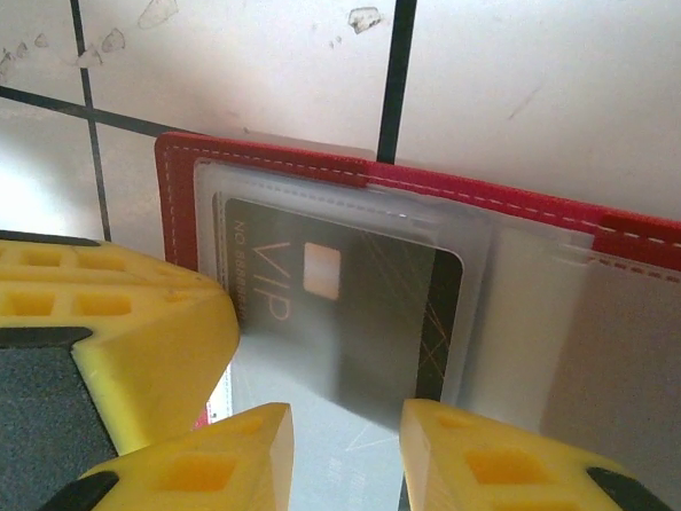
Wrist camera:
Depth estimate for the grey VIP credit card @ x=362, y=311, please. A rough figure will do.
Approximately 96 mm.

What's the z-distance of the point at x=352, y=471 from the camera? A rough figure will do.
Approximately 115 mm.

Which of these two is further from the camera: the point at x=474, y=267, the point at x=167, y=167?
The point at x=167, y=167.

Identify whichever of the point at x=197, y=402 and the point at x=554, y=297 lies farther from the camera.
The point at x=197, y=402.

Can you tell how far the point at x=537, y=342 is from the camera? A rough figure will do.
Approximately 79 mm.

